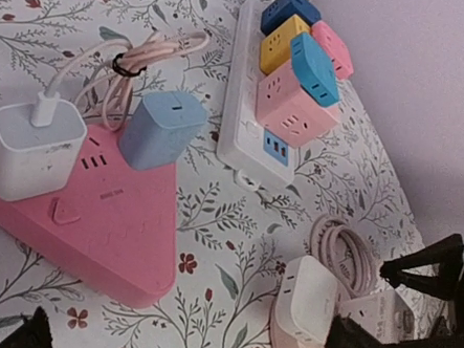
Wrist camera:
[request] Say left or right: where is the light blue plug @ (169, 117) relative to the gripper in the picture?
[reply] left
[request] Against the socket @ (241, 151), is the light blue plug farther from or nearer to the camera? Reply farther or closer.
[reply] closer
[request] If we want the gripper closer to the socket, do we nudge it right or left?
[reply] right
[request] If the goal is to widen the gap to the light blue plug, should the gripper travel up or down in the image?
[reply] down
